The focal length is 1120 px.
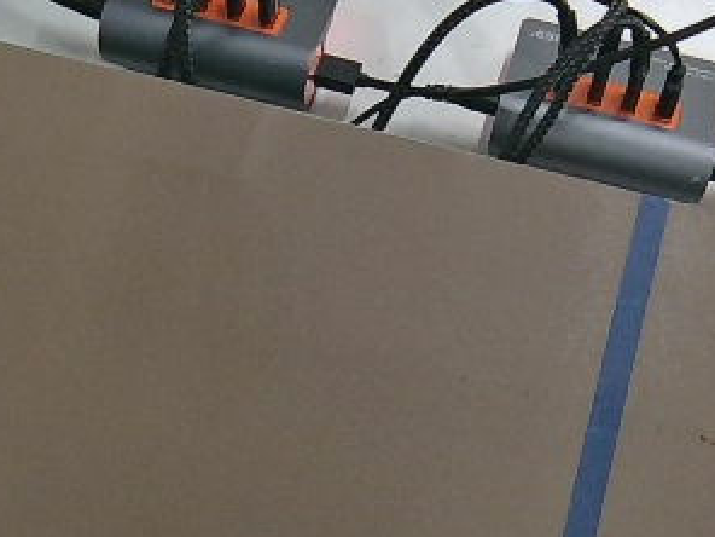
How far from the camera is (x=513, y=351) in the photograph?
363mm

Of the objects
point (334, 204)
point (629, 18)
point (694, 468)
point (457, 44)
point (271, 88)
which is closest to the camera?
point (694, 468)

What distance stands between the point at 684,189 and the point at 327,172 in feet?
0.55

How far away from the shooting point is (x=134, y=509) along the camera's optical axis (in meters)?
0.35

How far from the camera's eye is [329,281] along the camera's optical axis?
372 millimetres

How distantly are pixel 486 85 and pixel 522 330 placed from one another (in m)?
0.17

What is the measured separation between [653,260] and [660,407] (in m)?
0.05

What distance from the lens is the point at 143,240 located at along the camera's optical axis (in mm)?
378

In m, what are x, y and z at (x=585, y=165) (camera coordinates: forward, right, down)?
(0.468, 0.096, -0.043)

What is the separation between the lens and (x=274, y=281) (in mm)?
372

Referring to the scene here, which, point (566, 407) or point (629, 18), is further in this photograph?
point (629, 18)

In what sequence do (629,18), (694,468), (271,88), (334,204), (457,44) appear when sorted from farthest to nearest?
1. (457,44)
2. (271,88)
3. (629,18)
4. (334,204)
5. (694,468)

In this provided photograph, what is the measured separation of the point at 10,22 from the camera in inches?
20.56

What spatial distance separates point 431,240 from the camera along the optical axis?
37.6cm

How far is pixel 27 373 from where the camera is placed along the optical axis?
1.193 feet

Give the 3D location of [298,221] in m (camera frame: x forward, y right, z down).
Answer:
(0.379, -0.020, -0.016)

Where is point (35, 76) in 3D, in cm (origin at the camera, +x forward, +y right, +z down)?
(39.8, -11.2, -6.7)

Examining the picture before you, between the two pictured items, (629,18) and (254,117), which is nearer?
(254,117)

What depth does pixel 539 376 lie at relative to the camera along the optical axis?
360 mm

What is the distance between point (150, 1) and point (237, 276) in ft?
0.56

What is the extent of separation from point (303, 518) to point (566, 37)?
0.739ft

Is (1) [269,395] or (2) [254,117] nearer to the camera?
(1) [269,395]

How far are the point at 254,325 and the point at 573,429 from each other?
0.11m
